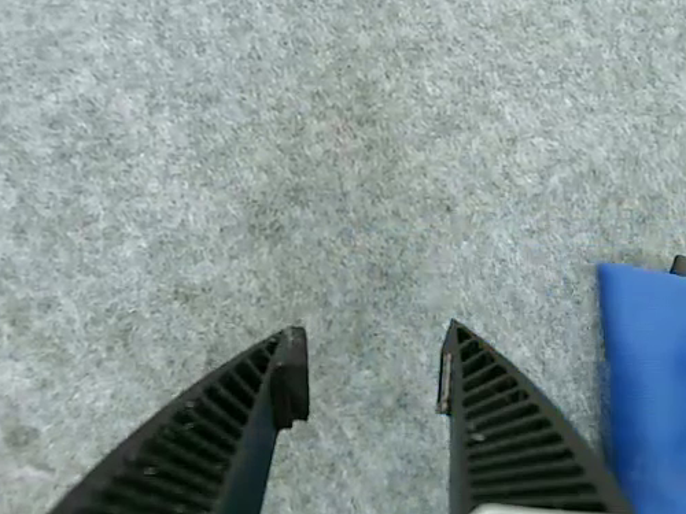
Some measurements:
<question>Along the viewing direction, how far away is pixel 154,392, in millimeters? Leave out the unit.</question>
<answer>195</answer>
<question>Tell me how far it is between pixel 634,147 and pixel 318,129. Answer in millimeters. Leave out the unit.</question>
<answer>138</answer>
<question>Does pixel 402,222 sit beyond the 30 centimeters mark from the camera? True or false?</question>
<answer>false</answer>
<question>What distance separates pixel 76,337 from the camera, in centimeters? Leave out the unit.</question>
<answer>19.4</answer>
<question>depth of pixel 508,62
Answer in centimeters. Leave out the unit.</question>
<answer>26.6</answer>
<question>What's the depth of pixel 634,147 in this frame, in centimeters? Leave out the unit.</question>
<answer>26.9</answer>
